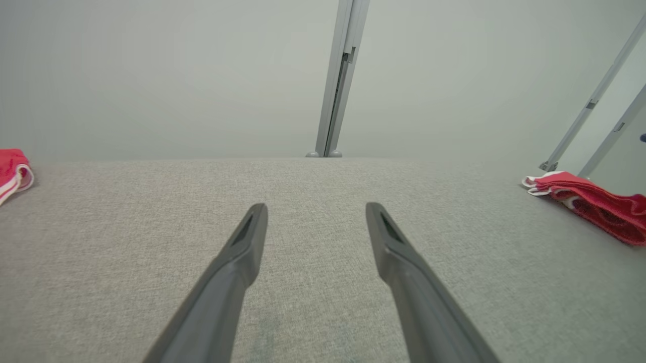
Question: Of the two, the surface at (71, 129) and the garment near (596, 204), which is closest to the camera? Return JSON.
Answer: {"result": "garment near (596, 204)"}

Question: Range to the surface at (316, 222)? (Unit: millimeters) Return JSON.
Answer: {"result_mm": 228}

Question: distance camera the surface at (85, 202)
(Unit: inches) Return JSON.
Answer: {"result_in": 8.4}

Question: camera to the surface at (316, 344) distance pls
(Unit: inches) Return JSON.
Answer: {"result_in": 5.5}

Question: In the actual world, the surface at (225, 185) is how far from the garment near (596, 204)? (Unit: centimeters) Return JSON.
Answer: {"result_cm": 45.1}

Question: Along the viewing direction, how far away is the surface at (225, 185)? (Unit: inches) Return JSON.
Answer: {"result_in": 10.5}

